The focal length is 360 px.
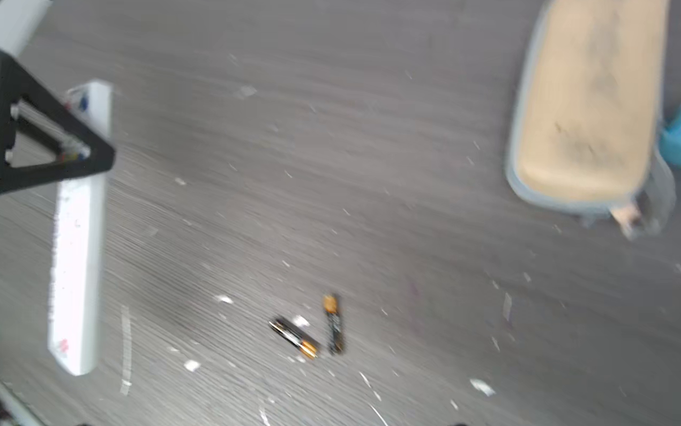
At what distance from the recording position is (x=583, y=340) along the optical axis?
0.27 m

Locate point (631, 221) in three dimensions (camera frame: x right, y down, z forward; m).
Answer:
(0.184, 0.007, 0.275)

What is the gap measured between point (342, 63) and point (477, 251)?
219 mm

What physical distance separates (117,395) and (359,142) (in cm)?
31.7

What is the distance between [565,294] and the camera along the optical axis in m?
0.28

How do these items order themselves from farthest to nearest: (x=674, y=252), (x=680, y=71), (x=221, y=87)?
(x=221, y=87), (x=680, y=71), (x=674, y=252)

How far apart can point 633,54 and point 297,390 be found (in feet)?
1.06

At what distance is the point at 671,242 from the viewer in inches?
11.40

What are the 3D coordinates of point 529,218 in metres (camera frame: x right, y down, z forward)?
(0.139, 0.005, 0.307)

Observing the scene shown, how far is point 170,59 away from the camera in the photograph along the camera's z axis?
429mm

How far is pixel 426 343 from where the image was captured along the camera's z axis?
282mm

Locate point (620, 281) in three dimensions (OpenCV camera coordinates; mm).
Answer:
(186, 45, 284)

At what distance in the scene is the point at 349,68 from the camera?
1.252 ft

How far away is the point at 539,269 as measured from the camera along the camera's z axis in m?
0.29

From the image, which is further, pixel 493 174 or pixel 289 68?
pixel 289 68

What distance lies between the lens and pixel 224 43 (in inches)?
16.67

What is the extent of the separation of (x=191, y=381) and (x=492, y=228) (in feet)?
0.91

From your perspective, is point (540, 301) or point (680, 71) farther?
point (680, 71)

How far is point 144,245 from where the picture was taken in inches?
13.51

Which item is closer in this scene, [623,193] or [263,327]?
[623,193]

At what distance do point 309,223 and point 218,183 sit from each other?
4.26 inches

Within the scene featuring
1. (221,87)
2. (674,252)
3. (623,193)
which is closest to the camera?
(623,193)

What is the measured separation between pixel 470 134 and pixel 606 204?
0.355ft
